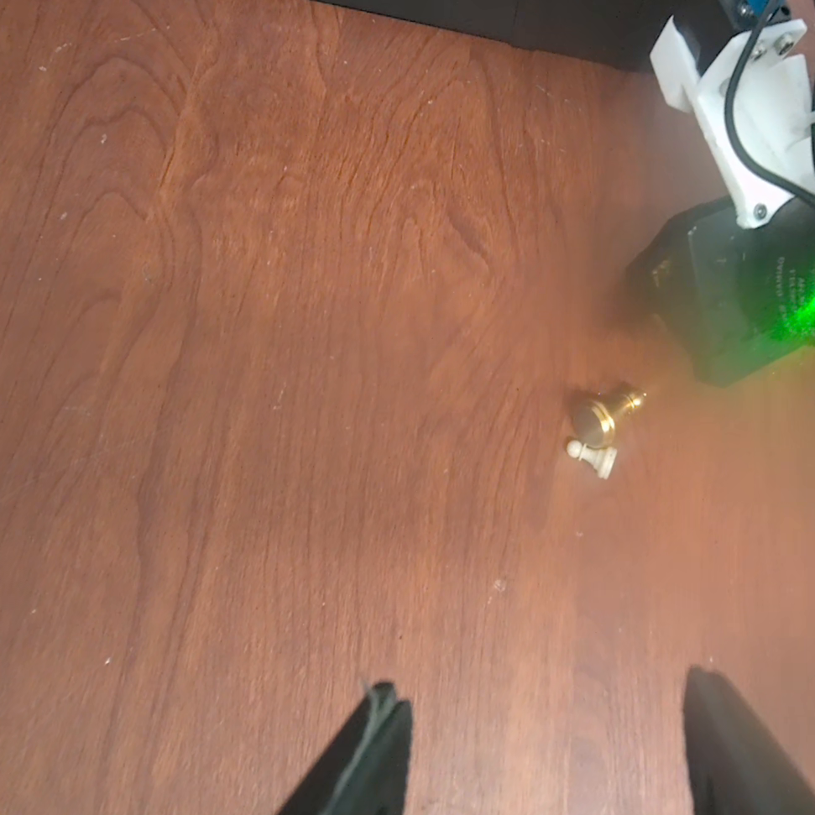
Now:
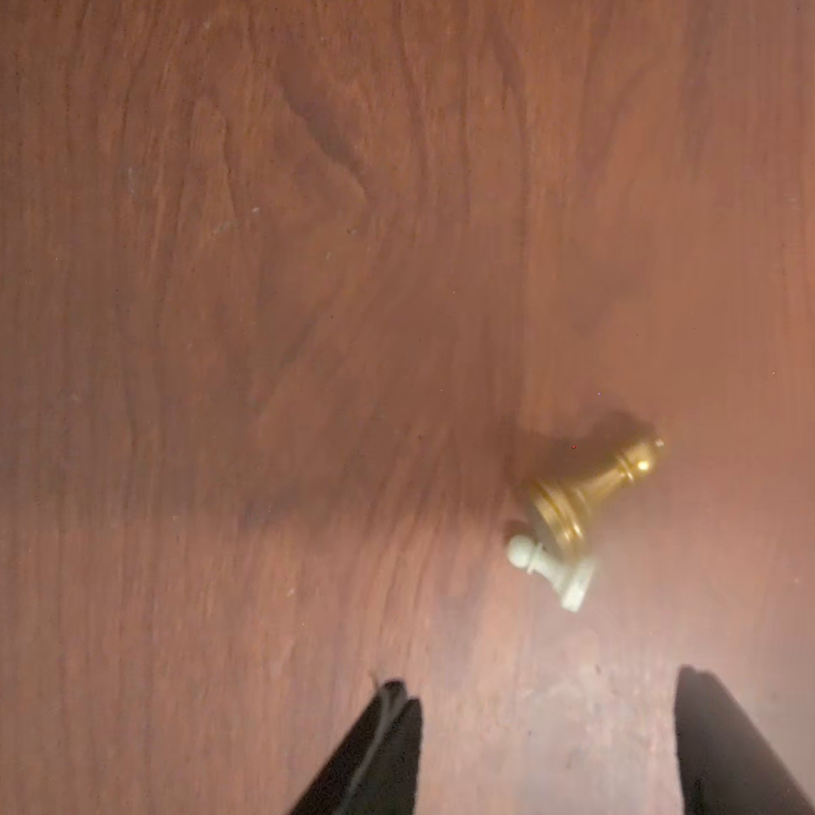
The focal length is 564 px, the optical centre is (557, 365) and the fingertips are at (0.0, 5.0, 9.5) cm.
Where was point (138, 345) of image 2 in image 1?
[368, 333]
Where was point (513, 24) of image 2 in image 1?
[559, 198]
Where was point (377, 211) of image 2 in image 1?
[494, 275]
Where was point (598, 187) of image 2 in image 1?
[604, 272]
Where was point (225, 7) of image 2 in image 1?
[421, 180]
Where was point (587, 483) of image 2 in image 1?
[612, 404]
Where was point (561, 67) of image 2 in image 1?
[582, 218]
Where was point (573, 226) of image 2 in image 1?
[593, 288]
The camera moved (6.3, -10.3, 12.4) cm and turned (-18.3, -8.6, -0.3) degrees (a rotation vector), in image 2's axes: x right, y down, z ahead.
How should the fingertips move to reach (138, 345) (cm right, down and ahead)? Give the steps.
Match in image 1: (368, 333)
Lens distortion: small
Corrected for the turn = (368, 333) rotated by (18.3, 8.6, 0.3) degrees = (450, 146)
Parallax in x = 450 - 138 = 312 px
Pixels from centre = 450 - 557 = -107 px
Depth = (focal length × move right - pixels from centre × move ahead) / parallax = (564 × 6.3 - (-107) × 12.4) / 312 = (3553.2 - (-1326.8)) / 312 = 4880 / 312 = 15.6 cm
Right of the camera = (x - centre x) × depth / focal length = (138 - 557) × 15.6 / 564 = -11.6 cm
Down from the camera = (y - centre y) × depth / focal length = (345 - 365) × 15.6 / 564 = -0.6 cm
From the fingertips = (right, down, depth) - fingertips = (-11.6, -0.6, 15.6) - (0.0, 5.0, 9.5) = (-11.6, -5.6, 6.1) cm
Would the fingertips close on that exact spot? no
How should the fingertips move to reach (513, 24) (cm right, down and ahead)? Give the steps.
Match in image 1: (559, 198)
Lens distortion: small
Corrected for the turn = (559, 198) rotated by (18.3, 8.6, 0.3) degrees = (654, -31)
Parallax in x = 654 - 513 = 141 px
Pixels from centre = 654 - 557 = 97 px
Depth = (focal length × move right - pixels from centre × move ahead) / parallax = (564 × 6.3 - 97 × 12.4) / 141 = (3553.2 - 1202.8) / 141 = 2350.4 / 141 = 16.7 cm
Right of the camera ≈ -1.3 cm
Down from the camera ≈ -9.5 cm
From the fingertips = (right, down, depth) - fingertips = (-1.3, -9.5, 16.7) - (0.0, 5.0, 9.5) = (-1.3, -14.5, 7.2) cm
Would the fingertips close on that exact spot? no
